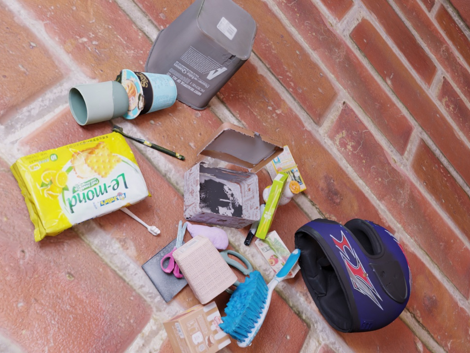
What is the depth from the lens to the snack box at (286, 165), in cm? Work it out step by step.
Edge pixels: (284, 145), (305, 190)
Actual span across the view ≈ 13.9 cm
Span in the image = √((305 − 284)² + (190 − 145)²) = 50 px
Focal length ≈ 450 px
Distance from the camera = focal length × actual span ÷ span in the image = 450 × 13.9 ÷ 50 = 125.1 cm
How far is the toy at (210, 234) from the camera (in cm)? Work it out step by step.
Edge pixels: (185, 222), (228, 242)
Actual span across the view ≈ 11.0 cm
Span in the image = √((228 − 185)² + (242 − 222)²) = 47 px
Distance from the camera = focal length × actual span ÷ span in the image = 450 × 11.0 ÷ 47 = 105.3 cm
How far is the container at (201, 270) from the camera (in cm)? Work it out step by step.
Edge pixels: (184, 243), (220, 293)
Actual span across the view ≈ 12.9 cm
Span in the image = √((220 − 184)² + (293 − 243)²) = 62 px
Distance from the camera = focal length × actual span ÷ span in the image = 450 × 12.9 ÷ 62 = 93.6 cm
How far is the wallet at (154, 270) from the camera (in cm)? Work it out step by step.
Edge pixels: (157, 252), (183, 288)
Actual span across the view ≈ 9.7 cm
Span in the image = √((183 − 157)² + (288 − 252)²) = 44 px
Distance from the camera = focal length × actual span ÷ span in the image = 450 × 9.7 ÷ 44 = 99.2 cm
